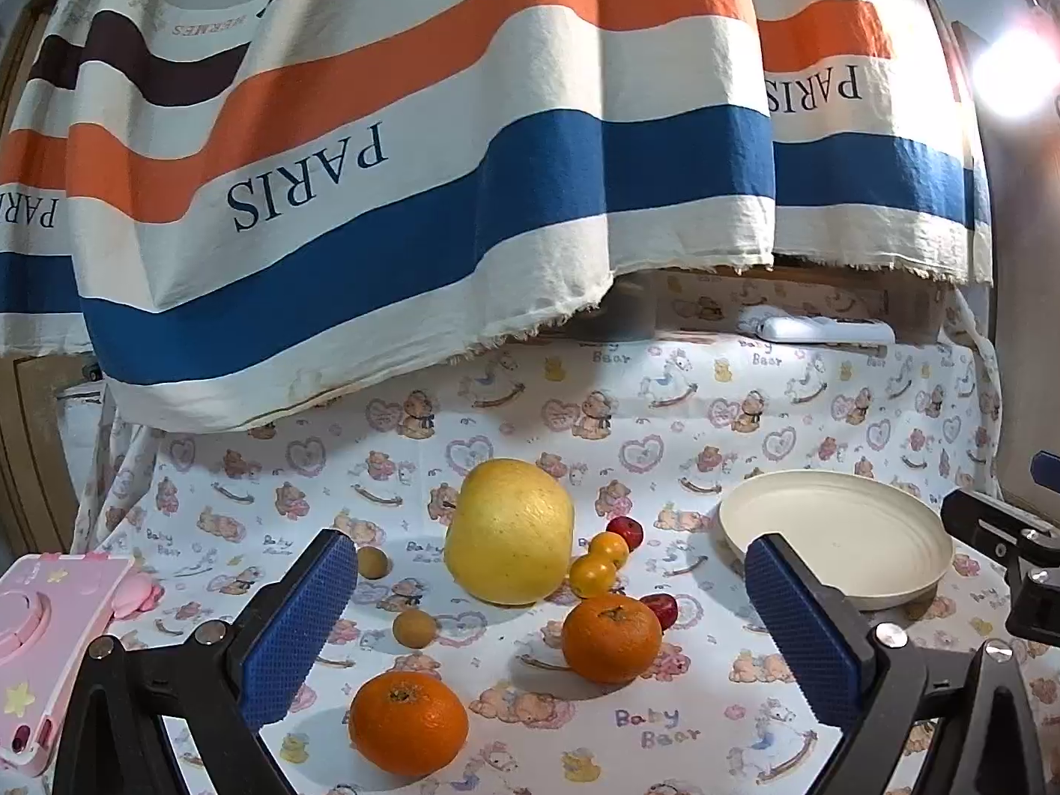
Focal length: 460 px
If the image is revealed gradually from the bottom up, which of the striped cloth printed PARIS or the big yellow fruit at pixel 510,537 appears last? Answer: the striped cloth printed PARIS
If a laser dot intended for the big yellow fruit at pixel 510,537 fell on the striped cloth printed PARIS, would the dot be off to the left or right of where it should be? Answer: left
If the big yellow fruit at pixel 510,537 drifted to the left in the image and the striped cloth printed PARIS didn't move, would the two get closer horizontally? Answer: yes
